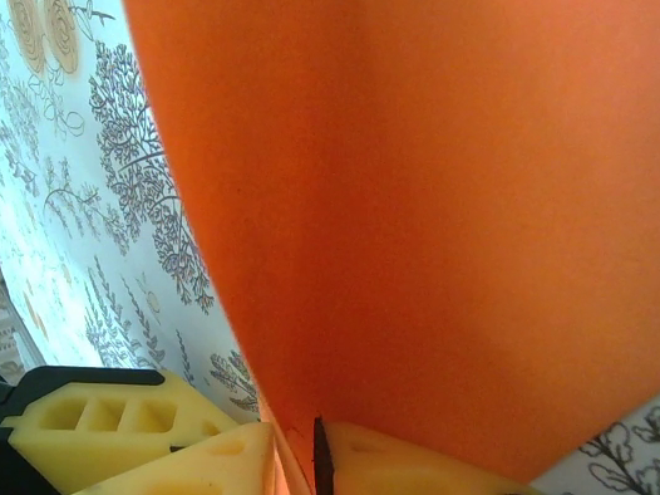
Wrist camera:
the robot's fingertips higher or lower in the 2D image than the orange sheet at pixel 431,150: Lower.
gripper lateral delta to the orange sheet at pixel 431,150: 0.015 m right.
